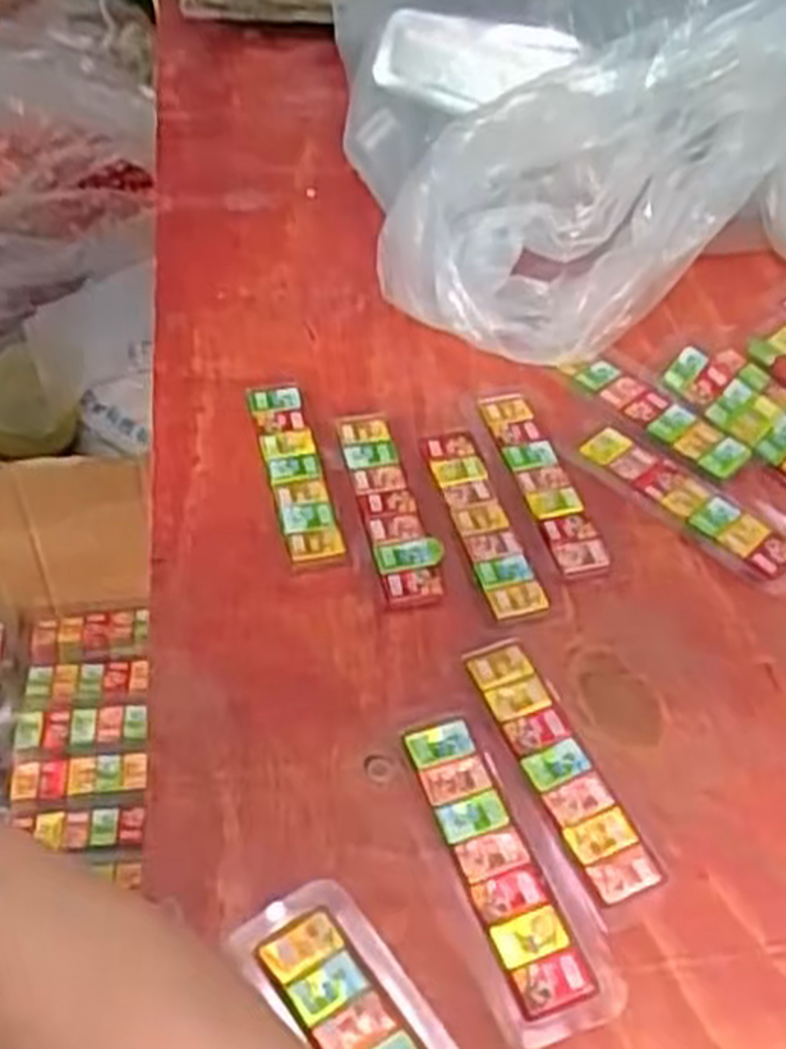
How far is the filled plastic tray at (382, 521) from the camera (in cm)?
55.1
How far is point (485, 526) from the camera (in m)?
0.549
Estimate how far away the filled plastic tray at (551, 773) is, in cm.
46.4
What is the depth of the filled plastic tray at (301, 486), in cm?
56.4
